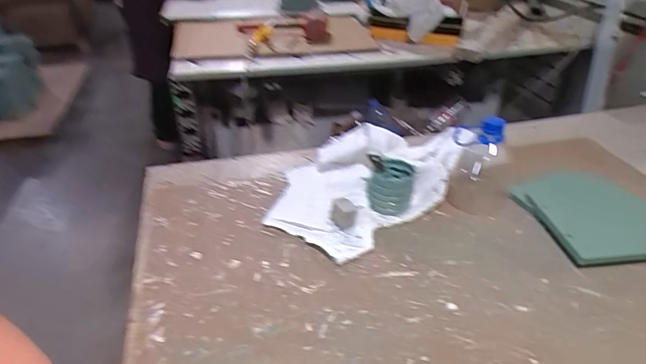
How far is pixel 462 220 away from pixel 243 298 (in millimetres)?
339

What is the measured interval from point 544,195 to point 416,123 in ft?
3.845

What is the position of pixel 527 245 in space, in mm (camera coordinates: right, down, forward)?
(290, 90, 614)

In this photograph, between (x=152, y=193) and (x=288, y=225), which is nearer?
(x=288, y=225)

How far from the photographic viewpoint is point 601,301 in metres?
0.526

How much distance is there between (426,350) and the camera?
1.530 ft

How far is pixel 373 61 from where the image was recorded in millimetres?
1353

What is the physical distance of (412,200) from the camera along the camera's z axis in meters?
0.684

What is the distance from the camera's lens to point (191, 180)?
74.6cm

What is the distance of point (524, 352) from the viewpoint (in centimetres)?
46.6

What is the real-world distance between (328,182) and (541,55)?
1.086 meters

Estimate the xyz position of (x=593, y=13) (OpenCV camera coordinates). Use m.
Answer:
(0.853, -0.532, 1.364)

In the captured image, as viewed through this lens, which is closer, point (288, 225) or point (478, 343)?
point (478, 343)

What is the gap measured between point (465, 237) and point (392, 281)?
148 mm

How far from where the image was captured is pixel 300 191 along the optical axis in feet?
2.292

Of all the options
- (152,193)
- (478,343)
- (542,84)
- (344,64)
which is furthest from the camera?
(542,84)

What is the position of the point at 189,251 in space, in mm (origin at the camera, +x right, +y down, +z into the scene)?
(-184, 96, 595)

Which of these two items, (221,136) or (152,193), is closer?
(152,193)

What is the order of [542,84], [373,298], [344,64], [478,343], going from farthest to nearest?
[542,84]
[344,64]
[373,298]
[478,343]

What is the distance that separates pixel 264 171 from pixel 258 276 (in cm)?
27.0

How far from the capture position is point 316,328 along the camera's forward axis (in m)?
0.489

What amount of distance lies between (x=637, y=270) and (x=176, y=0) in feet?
7.252

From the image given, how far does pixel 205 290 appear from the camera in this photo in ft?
1.749
